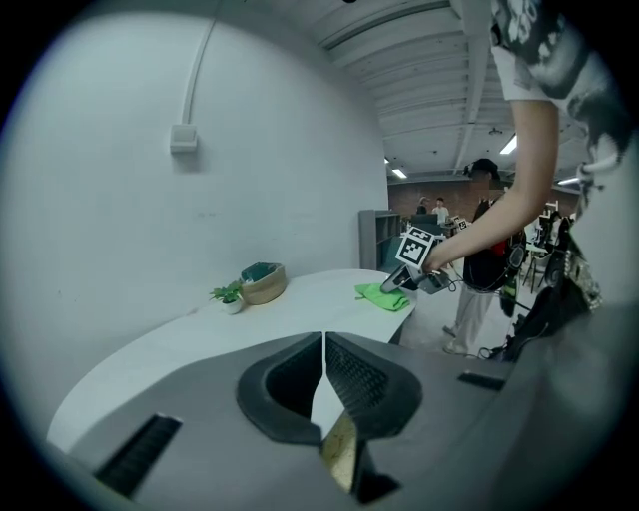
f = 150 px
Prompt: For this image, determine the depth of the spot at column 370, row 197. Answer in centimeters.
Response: Roughly 138.0 cm.

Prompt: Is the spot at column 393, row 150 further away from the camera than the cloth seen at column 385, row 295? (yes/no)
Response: yes

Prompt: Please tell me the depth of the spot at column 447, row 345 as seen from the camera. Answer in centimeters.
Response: Close to 107.6 cm.

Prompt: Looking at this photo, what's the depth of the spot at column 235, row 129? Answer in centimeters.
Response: It's 44.4 cm away.

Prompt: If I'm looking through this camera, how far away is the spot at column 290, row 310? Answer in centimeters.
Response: 42.8 cm, roughly.

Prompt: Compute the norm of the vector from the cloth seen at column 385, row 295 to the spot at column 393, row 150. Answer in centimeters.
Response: I get 441.1 cm.

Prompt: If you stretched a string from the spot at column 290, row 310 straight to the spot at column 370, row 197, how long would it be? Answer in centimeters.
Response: They're about 133.6 cm apart.

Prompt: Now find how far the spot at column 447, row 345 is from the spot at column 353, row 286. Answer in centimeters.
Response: ~146.3 cm

